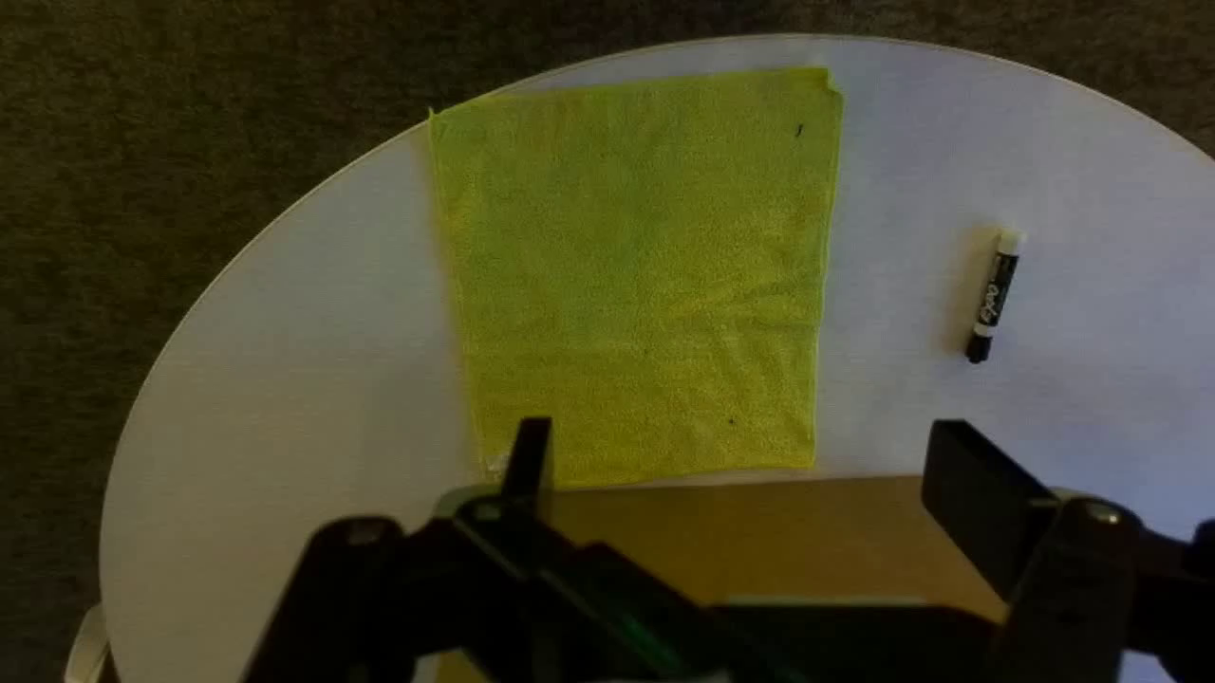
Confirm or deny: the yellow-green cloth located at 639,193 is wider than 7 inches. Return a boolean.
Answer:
True
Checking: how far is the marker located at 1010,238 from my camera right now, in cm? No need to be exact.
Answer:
It's about 58 centimetres away.
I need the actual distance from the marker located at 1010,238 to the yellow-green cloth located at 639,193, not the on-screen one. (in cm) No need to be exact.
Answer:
My estimate is 31 centimetres.
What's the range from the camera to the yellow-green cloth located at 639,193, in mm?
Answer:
561 millimetres or so.
